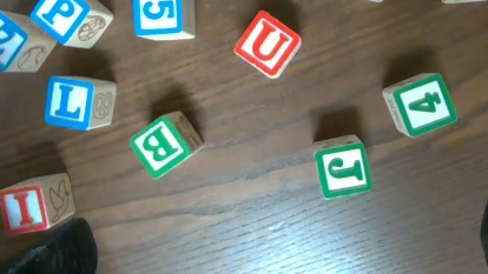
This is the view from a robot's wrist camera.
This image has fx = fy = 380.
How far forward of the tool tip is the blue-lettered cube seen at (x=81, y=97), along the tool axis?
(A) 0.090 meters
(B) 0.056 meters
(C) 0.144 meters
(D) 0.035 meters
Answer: (C) 0.144 meters
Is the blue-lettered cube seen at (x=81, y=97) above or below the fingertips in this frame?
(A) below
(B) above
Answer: (B) above
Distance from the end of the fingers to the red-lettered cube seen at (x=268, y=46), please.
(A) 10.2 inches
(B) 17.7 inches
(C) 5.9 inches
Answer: (C) 5.9 inches
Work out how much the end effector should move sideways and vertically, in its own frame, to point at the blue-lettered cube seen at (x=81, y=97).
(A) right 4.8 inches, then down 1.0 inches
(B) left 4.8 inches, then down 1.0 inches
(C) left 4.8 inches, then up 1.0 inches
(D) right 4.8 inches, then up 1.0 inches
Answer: (B) left 4.8 inches, then down 1.0 inches
